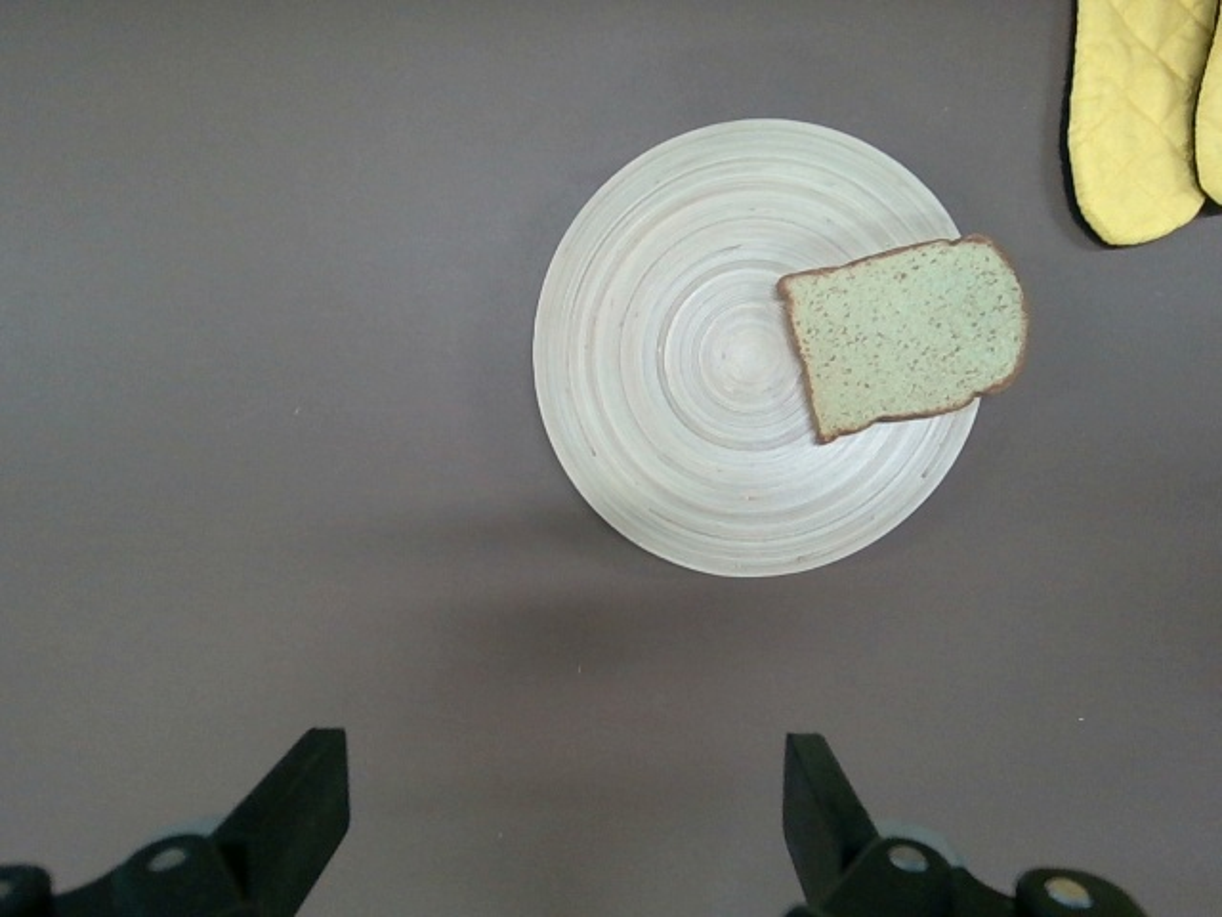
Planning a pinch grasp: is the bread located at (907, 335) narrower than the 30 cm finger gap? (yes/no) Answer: Yes
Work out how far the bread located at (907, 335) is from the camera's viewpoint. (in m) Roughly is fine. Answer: 0.48 m
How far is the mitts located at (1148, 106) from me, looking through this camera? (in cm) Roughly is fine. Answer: 48 cm
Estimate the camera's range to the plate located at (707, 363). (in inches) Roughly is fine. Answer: 20 in
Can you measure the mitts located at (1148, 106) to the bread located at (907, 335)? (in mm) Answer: 223 mm
